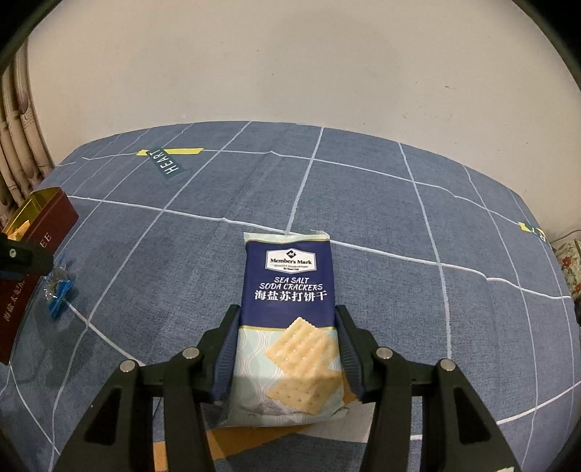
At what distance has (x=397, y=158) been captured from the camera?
261mm

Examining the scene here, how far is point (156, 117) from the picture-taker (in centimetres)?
36.2

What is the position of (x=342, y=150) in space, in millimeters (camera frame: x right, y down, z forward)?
(74, -133, 266)

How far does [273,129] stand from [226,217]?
0.691 ft

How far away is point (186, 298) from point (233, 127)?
303mm

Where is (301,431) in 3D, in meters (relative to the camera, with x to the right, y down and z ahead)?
(0.007, 0.089, 0.083)

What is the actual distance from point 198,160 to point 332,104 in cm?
22.0

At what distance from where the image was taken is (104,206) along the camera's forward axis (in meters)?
0.202

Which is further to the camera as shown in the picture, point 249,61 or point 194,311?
point 249,61

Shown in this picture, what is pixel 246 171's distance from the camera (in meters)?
0.229

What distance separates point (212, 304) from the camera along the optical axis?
13.0 centimetres

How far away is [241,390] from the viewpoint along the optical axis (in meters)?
0.085

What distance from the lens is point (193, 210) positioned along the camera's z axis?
18.8cm

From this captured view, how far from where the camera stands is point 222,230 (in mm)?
171

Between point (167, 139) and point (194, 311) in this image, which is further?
point (167, 139)

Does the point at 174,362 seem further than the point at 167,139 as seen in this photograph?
No

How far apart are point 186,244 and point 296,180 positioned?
0.121 m
